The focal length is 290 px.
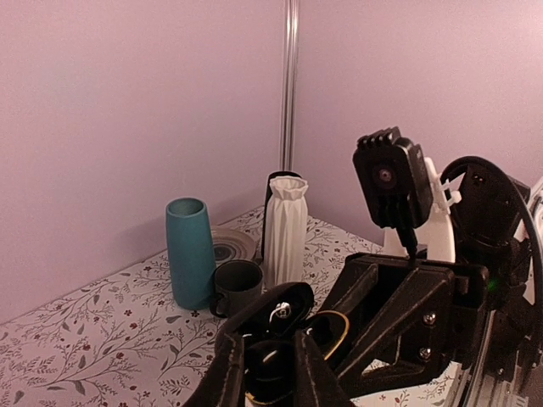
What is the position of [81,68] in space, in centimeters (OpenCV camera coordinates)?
(-35.6, -24.9, 43.1)

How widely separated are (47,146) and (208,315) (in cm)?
45.5

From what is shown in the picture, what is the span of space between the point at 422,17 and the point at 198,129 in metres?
0.624

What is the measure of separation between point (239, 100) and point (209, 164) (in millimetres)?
192

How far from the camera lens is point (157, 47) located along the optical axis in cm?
53.3

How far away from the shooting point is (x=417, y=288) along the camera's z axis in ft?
0.414

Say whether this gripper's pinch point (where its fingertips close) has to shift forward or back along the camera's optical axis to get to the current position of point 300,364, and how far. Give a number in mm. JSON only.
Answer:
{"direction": "back", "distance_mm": 20}

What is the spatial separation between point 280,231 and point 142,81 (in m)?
0.422

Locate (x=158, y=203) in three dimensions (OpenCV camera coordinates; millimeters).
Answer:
(-267, 9, 665)

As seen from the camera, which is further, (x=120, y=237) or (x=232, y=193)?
(x=232, y=193)

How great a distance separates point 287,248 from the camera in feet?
1.777

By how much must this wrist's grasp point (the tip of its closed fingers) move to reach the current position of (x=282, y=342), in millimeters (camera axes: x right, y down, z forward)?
(4, 1, 3)

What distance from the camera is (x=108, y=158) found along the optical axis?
537 mm

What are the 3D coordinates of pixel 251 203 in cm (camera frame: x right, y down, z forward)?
(-5.5, 1.4, 92.0)

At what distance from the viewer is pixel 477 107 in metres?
0.523

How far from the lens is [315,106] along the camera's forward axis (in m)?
0.837

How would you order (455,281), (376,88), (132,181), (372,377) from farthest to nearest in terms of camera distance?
(376,88)
(132,181)
(455,281)
(372,377)

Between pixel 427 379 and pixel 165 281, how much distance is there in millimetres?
591

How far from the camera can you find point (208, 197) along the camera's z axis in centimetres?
78.1

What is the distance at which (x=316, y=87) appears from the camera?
0.813 meters

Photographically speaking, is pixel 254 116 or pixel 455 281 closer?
pixel 455 281

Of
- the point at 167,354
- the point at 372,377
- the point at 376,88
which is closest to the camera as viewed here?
the point at 372,377

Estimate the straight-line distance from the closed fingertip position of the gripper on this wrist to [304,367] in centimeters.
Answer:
2.4

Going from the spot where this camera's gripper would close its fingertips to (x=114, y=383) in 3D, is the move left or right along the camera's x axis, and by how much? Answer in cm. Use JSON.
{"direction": "left", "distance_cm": 25.5}

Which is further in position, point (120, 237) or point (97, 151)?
point (120, 237)

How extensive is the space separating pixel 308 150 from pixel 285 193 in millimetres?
441

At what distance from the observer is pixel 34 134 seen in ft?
1.326
